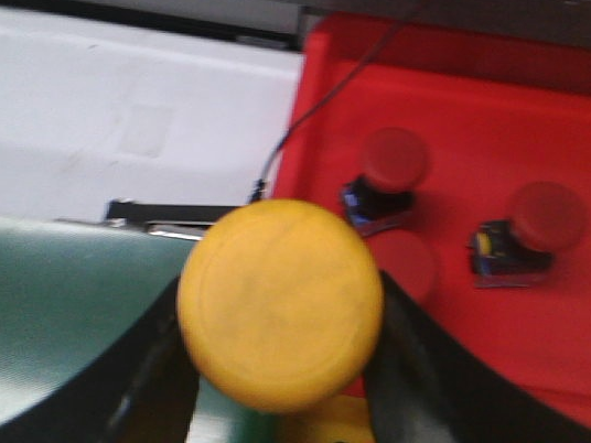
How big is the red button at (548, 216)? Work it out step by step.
Actual span ≈ 3.6 cm
Opposite edges: (548, 182), (548, 251)
Span in pixels = 251 − 182 = 69 px
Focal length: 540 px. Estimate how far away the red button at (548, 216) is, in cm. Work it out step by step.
Distance = focal length × actual span / span in pixels = 540 × 3.6 / 69 = 28.2 cm
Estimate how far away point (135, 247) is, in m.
0.265
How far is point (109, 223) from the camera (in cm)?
30.3
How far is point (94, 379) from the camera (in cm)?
7.5
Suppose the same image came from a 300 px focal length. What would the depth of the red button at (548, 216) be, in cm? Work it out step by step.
Distance = focal length × actual span / span in pixels = 300 × 3.6 / 69 = 15.7 cm
